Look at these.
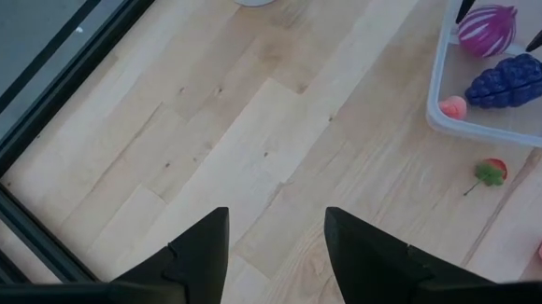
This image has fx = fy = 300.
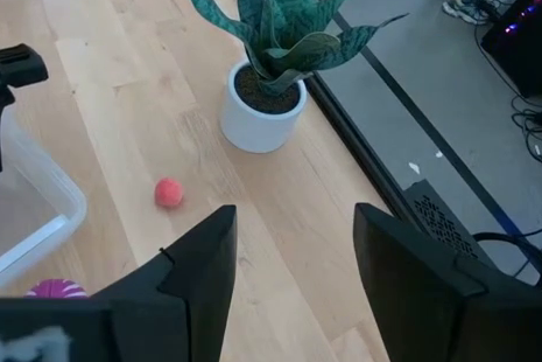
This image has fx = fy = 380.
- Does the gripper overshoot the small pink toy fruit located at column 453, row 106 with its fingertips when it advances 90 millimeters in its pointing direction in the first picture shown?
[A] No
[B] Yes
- [A] No
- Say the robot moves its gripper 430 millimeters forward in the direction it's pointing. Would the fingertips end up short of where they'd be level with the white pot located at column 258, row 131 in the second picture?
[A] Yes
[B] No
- [B] No
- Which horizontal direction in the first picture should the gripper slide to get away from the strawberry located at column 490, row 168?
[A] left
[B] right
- [A] left
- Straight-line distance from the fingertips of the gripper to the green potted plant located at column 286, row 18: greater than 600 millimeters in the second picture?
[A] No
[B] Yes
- [A] No
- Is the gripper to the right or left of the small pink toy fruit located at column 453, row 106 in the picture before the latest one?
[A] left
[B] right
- [A] left
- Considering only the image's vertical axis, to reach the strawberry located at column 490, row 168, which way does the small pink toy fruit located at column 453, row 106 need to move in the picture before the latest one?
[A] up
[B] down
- [B] down
